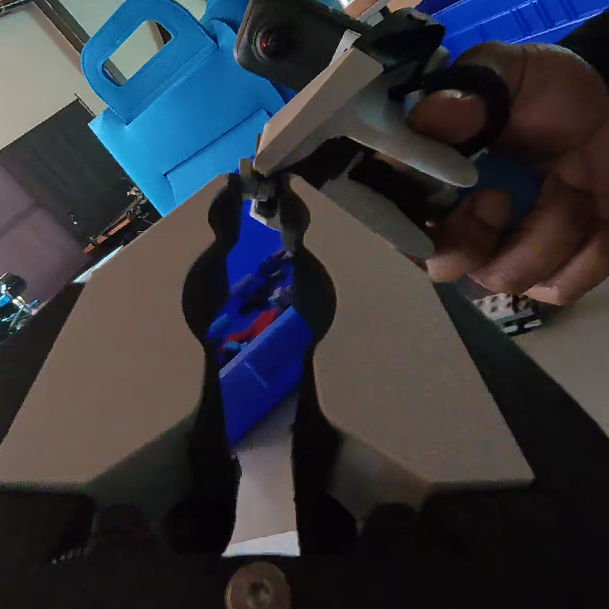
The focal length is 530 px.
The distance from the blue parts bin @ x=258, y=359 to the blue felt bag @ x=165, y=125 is 42.6 centimetres.
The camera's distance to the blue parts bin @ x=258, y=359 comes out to 34.2 centimetres.
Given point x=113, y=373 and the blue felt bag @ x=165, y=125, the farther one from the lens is the blue felt bag @ x=165, y=125.
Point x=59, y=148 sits 433.7 centimetres from the camera.
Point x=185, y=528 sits 27.5 centimetres from the camera.
